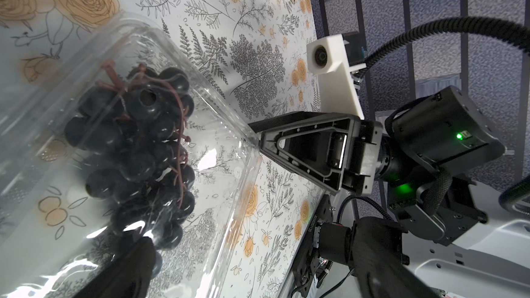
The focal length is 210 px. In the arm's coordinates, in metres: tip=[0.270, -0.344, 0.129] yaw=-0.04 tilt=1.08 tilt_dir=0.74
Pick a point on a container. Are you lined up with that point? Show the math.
Container: at (44, 201)
Going straight down, the gripper lands at: (159, 219)
Error right in the image ~ -0.055 m
Error up in the image ~ 0.015 m
Image right, in the arm's axes = (cos(yaw), sin(yaw)) = (cos(-0.04), sin(-0.04)) = (0.999, -0.040)
Image up, in the arm's axes = (-sin(yaw), cos(yaw)) = (0.040, 0.999)
Move = error right * image right + error up * image up = -0.055 * (0.999, -0.040) + 0.015 * (0.040, 0.999) = (-0.054, 0.017) m
New position = tip + move = (0.270, -0.344) + (-0.054, 0.017) = (0.216, -0.327) m
Length of the move = sqrt((-0.054)**2 + 0.017**2) = 0.057 m
Lined up (within 0.02 m)? 0.057 >= 0.02, so no
